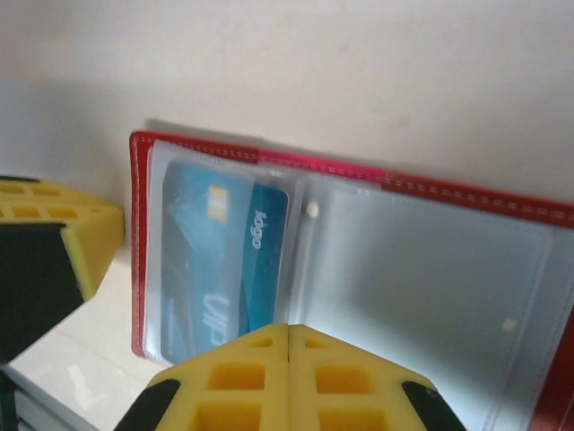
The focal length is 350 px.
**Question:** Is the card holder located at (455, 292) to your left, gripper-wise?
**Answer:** no

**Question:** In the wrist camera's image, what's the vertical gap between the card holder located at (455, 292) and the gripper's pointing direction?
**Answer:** up: 0.009 m

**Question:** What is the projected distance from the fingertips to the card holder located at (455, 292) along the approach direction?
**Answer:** approx. 0.009 m

